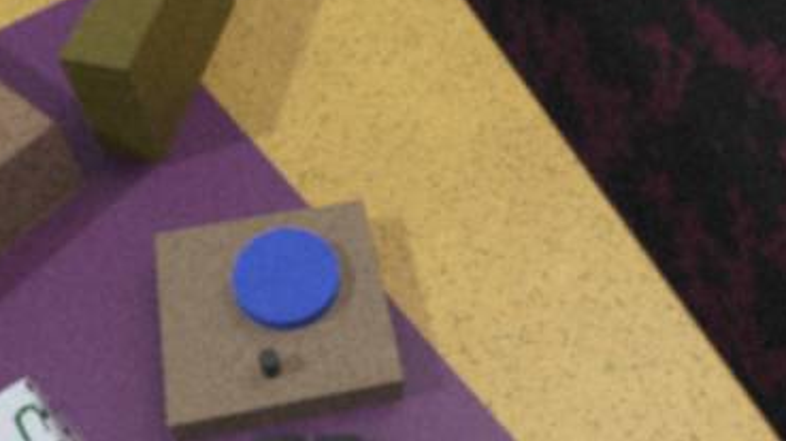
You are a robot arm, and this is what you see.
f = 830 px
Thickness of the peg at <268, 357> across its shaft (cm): 0.6 cm
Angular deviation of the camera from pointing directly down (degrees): 32 degrees
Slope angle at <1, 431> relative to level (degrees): 0 degrees
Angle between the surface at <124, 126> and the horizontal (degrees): 90 degrees
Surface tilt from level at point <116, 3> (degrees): 0 degrees
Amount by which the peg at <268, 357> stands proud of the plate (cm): 0.9 cm
